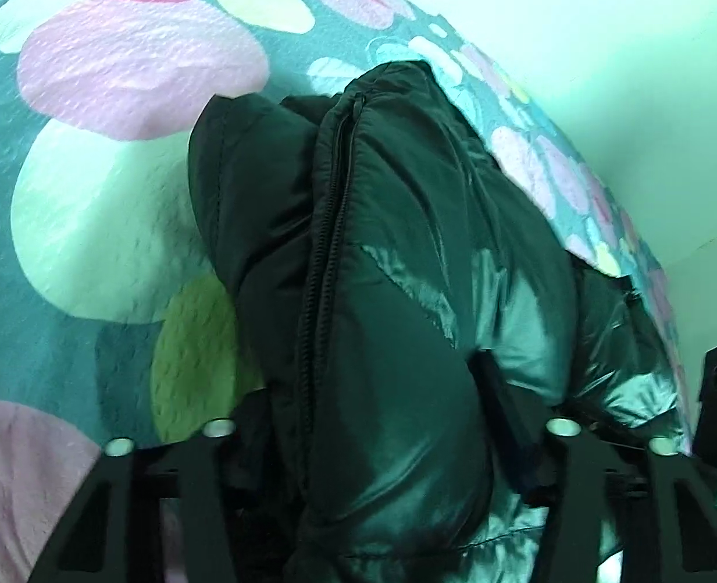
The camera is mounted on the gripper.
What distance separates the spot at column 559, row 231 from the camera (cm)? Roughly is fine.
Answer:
It's about 39 cm away.
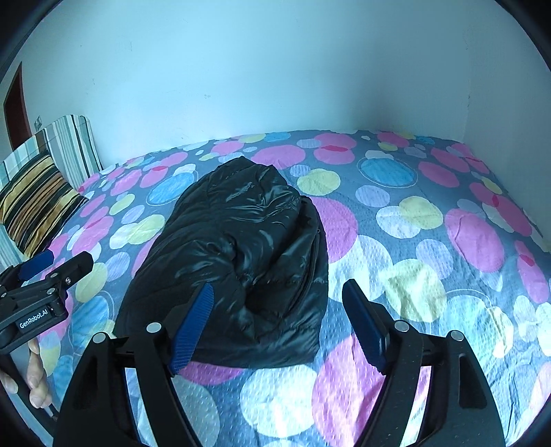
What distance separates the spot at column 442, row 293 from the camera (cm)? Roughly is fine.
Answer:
It's about 22 cm away.
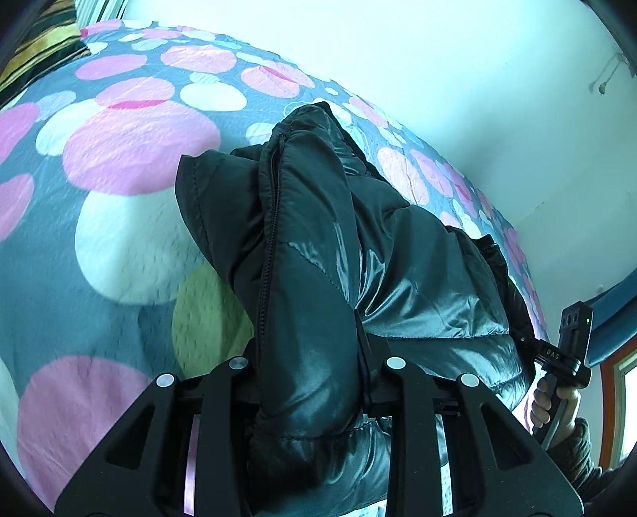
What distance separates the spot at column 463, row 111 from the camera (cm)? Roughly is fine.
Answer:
It's about 58 cm away.
